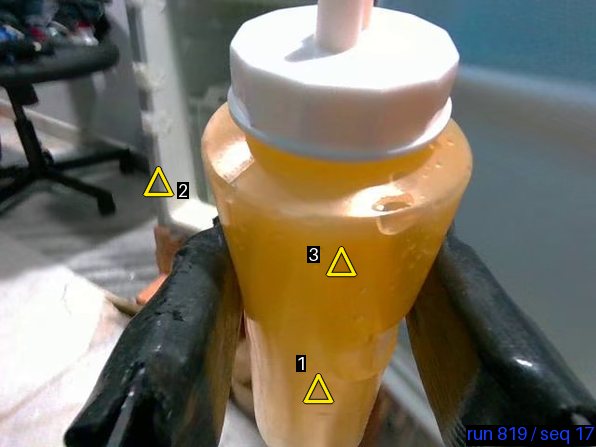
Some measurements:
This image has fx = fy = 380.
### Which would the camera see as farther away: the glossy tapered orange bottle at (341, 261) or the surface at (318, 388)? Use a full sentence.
As for the glossy tapered orange bottle at (341, 261) and the surface at (318, 388), the farther away is the surface at (318, 388).

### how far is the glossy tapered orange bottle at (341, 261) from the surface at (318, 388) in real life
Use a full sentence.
The Euclidean distance from the surface at (318, 388) to the glossy tapered orange bottle at (341, 261) measures 44 mm.

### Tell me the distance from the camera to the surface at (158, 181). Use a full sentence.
From the viewpoint of this photo, the surface at (158, 181) is 716 mm away.

